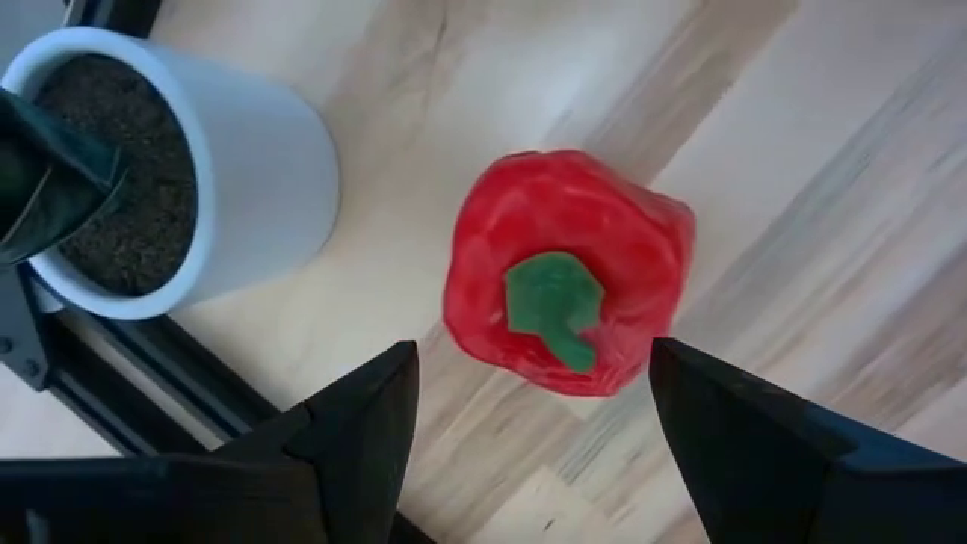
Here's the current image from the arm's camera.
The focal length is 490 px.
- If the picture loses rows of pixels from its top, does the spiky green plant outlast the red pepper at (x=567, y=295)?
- no
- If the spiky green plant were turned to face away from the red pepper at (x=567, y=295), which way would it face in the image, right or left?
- left
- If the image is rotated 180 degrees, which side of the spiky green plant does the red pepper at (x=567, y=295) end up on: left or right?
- left
